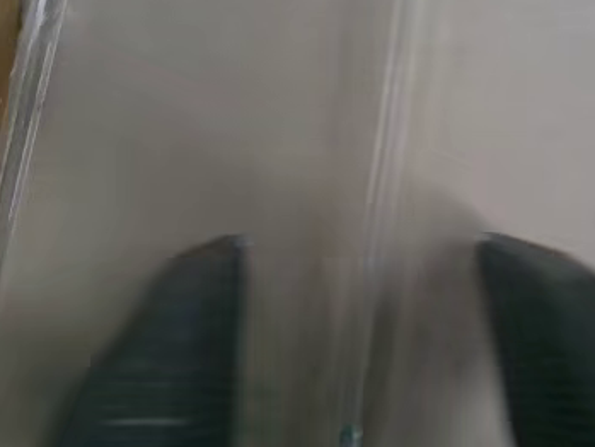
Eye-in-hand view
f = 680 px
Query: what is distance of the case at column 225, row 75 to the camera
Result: 11.1 centimeters.
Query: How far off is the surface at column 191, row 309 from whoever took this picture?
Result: 8.6 centimeters.
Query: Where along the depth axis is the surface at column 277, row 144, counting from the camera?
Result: 10.8 centimeters.
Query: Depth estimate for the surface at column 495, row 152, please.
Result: 10.7 centimeters.
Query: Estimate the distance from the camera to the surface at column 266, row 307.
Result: 10.0 centimeters.
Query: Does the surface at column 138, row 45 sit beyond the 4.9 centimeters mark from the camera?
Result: Yes.
